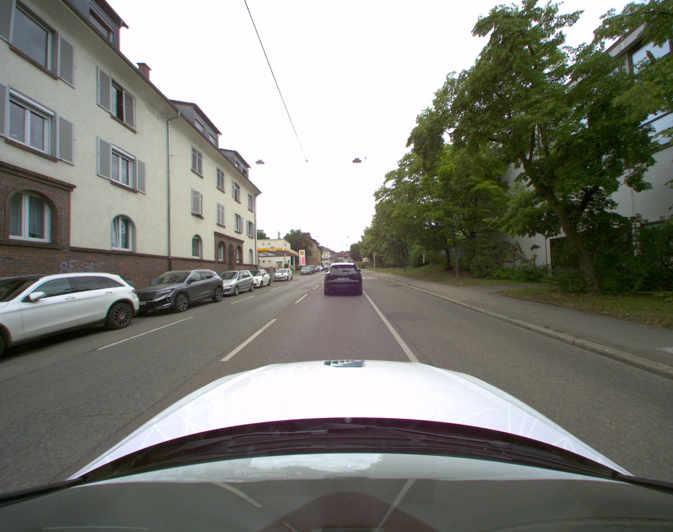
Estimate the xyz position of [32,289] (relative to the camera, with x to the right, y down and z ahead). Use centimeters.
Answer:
(-653, 53, 534)

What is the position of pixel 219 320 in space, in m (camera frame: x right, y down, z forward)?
(-3.62, 1.65, 7.48)

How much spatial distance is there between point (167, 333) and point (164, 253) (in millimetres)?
10864

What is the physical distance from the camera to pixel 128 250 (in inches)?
497

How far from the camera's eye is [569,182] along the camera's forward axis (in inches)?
265

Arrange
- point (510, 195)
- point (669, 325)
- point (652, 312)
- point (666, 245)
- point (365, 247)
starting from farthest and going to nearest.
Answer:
point (365, 247)
point (510, 195)
point (666, 245)
point (652, 312)
point (669, 325)

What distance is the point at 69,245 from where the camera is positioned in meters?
9.65

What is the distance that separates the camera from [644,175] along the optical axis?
33.9 ft

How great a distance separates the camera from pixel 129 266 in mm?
12413

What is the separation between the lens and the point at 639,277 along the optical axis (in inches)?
303

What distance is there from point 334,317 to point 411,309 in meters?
2.81

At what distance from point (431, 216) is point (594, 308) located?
13147 mm

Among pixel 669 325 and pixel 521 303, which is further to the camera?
pixel 521 303

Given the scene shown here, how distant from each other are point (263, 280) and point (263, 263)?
59.3m

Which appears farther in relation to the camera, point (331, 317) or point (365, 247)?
point (365, 247)

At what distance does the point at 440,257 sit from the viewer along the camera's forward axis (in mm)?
26360

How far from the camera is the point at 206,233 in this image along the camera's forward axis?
19.5 m

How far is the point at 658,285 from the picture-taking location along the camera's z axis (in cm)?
750

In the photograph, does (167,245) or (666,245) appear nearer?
(666,245)

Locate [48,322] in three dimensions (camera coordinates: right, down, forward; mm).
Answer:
(-6317, 1242, 5439)

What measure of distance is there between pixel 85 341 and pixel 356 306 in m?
7.41

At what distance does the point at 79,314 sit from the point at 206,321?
2.77m

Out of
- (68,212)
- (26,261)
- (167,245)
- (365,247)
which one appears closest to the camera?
(26,261)
